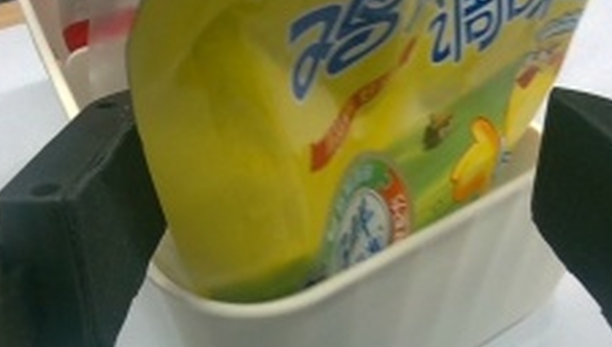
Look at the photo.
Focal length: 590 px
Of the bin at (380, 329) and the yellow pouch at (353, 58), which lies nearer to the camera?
the yellow pouch
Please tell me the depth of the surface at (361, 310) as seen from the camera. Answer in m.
0.132 meters
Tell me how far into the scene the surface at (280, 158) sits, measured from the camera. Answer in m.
0.098 meters
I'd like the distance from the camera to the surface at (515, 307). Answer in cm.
18.8 centimeters
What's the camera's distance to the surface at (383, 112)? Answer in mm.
123 millimeters
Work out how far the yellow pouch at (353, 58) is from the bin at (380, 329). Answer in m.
0.072 meters
